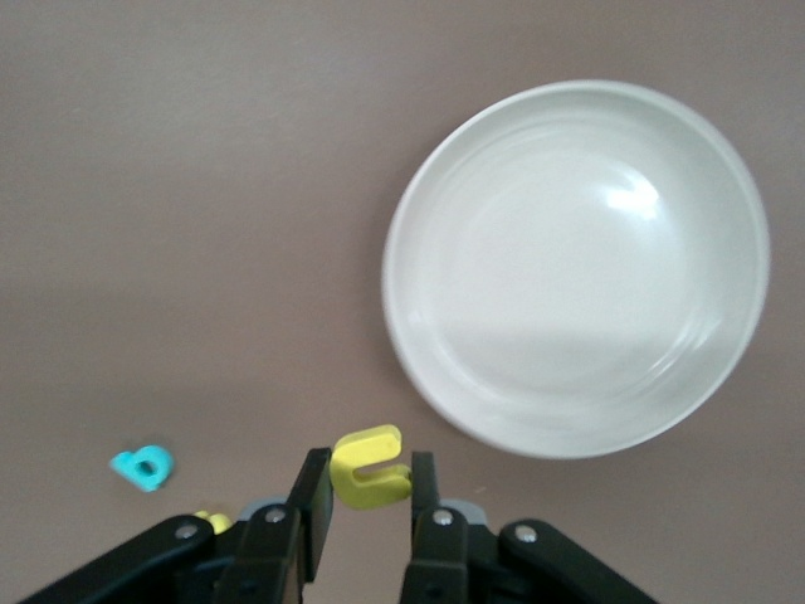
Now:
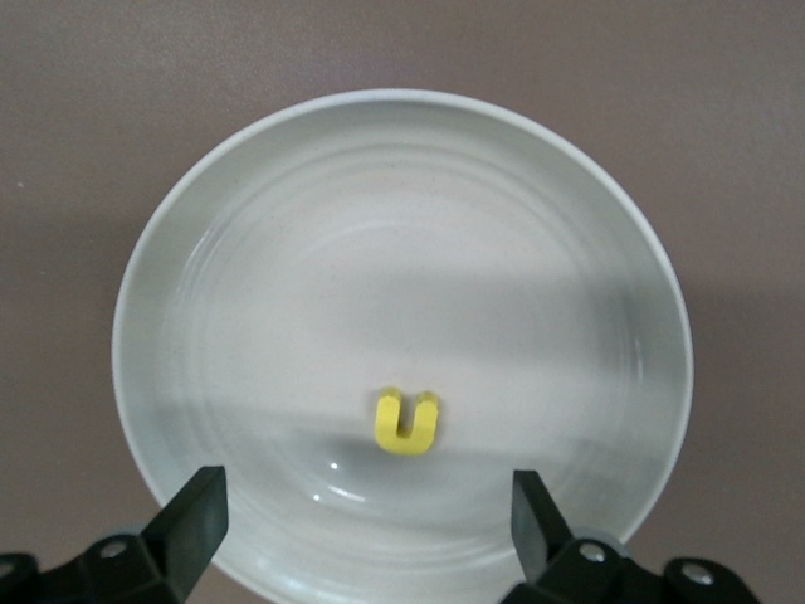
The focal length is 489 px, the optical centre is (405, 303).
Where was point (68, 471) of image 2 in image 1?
[314, 362]
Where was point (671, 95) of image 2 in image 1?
[739, 85]
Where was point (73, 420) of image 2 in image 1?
[322, 323]
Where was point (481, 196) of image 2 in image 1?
[622, 152]
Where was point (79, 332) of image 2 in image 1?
[335, 256]
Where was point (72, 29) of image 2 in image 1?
[354, 51]
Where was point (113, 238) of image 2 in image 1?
[367, 188]
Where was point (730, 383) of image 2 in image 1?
[783, 275]
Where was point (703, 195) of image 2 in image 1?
[761, 149]
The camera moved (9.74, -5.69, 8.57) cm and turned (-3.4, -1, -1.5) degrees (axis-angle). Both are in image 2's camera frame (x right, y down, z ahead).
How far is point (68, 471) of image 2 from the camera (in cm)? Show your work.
Match in image 1: (314, 362)
Lens distortion: small
Corrected for the turn = (314, 362) rotated by (3.4, 1, 1.5) degrees = (322, 330)
Parallax in x = 322 − 68 = 254 px
Pixels from centre = 322 − 405 = -83 px
Depth = (focal length × move right − pixels from centre × move ahead) / parallax = (489 × 9.74 − (-83) × 8.57) / 254 = (4762.86 − (-711.31)) / 254 = 5474.17 / 254 = 21.6 cm
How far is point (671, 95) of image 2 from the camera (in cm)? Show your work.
Match in image 1: (739, 85)
Lens distortion: small
Corrected for the turn = (739, 85) rotated by (3.4, 1, 1.5) degrees = (768, 56)
Parallax in x = 768 − 671 = 97 px
Pixels from centre = 768 − 405 = 363 px
Depth = (focal length × move right − pixels from centre × move ahead) / parallax = (489 × 9.74 − 363 × 8.57) / 97 = (4762.86 − 3110.91) / 97 = 1651.95 / 97 = 17.0 cm
